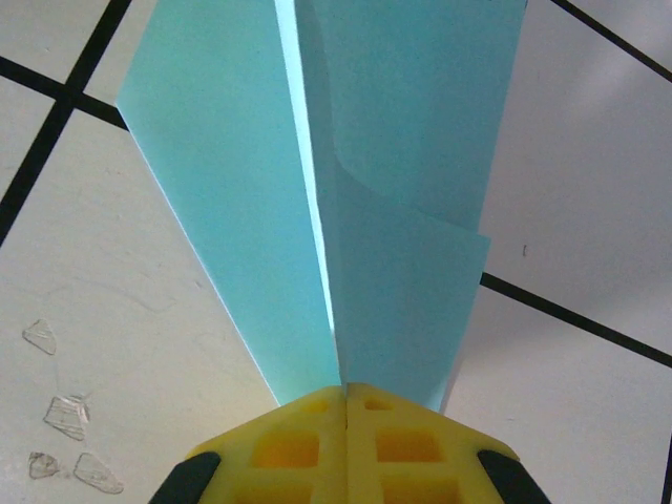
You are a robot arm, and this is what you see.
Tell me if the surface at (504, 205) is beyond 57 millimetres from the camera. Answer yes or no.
yes
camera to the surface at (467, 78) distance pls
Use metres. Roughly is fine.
0.12 metres
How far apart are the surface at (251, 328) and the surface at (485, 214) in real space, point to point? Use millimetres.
74 millimetres
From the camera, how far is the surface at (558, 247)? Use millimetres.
128 millimetres
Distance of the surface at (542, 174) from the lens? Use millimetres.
129 millimetres
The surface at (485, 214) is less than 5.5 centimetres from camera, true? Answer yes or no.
no
